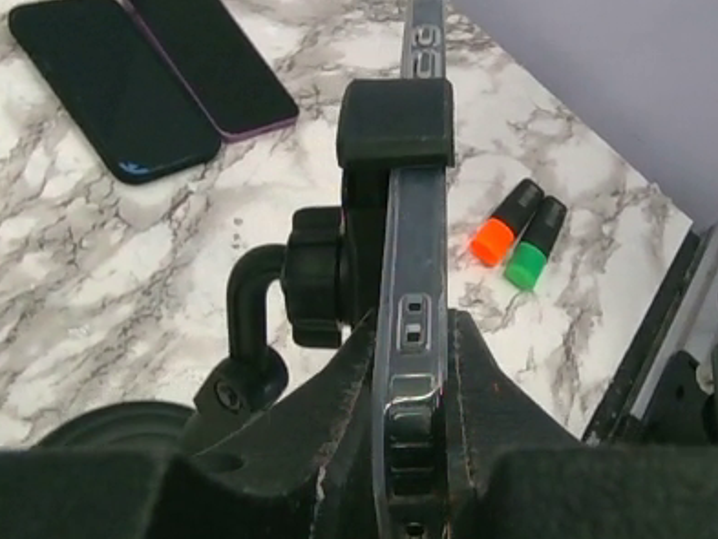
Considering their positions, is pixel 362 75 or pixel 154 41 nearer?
pixel 154 41

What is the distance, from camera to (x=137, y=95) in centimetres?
49.1

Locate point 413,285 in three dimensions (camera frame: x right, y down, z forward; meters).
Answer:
(0.009, 0.003, 0.116)

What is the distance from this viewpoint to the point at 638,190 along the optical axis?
2.217ft

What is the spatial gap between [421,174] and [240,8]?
0.504 metres

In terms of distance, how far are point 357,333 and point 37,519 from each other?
0.311ft

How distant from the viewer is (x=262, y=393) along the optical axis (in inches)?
8.90

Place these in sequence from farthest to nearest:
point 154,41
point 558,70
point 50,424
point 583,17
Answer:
1. point 558,70
2. point 583,17
3. point 154,41
4. point 50,424

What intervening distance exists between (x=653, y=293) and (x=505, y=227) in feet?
0.536

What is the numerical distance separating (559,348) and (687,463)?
0.521m

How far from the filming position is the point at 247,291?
216 millimetres

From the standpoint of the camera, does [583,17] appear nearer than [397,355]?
No

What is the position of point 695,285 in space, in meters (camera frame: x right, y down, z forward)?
(0.312, 0.016, 0.634)

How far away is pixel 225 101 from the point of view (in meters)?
0.519

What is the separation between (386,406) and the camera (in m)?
0.103

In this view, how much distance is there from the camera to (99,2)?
0.518m

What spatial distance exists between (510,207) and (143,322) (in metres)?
0.296

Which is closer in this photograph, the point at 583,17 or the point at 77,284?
the point at 77,284

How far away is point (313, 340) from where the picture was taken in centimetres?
18.0

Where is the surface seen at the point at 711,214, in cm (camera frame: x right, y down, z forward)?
(36.8, -5.7, 70.7)

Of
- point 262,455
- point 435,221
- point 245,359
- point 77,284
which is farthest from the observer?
point 77,284

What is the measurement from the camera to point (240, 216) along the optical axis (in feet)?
1.593

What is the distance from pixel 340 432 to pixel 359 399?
0.47 inches
